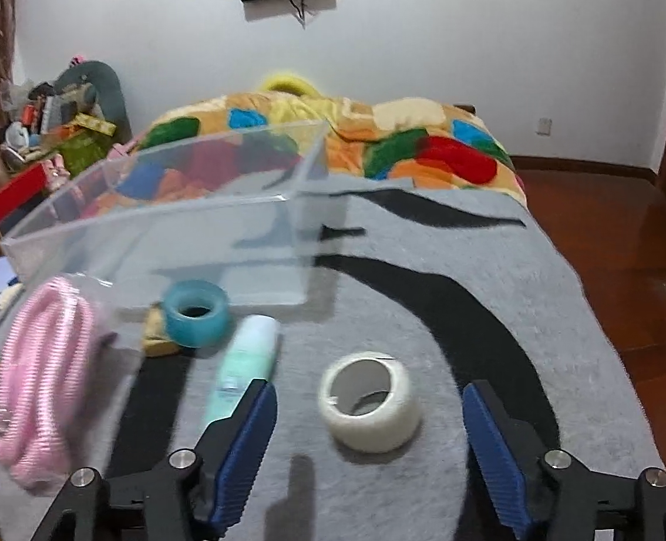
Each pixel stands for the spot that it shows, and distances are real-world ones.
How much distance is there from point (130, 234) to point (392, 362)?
16.3 centimetres

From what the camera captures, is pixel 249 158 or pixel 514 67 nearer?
pixel 249 158

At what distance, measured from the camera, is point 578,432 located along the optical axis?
0.395 feet

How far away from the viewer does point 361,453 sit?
0.439ft

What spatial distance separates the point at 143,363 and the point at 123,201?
0.797ft

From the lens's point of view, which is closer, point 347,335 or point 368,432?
point 368,432

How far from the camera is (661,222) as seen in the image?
1252 mm

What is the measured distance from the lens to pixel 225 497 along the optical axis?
0.065 metres

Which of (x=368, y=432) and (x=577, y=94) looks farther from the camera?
(x=577, y=94)

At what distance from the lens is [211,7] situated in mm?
1306

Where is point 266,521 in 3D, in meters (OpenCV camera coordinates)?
(-0.027, 0.093, 0.112)

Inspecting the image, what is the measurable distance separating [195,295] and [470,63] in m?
1.739

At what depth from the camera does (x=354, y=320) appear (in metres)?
0.196

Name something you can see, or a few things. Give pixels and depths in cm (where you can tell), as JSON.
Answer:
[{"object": "small yellowish packet", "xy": [155, 340], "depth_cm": 18.7}, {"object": "clear bin", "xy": [151, 235]}, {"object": "white tape roll", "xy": [372, 408]}]

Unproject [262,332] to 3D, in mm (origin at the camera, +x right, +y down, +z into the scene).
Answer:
(-36, 31, 180)

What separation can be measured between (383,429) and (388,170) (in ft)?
1.894

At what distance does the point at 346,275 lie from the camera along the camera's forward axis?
0.230 m

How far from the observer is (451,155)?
0.617 meters
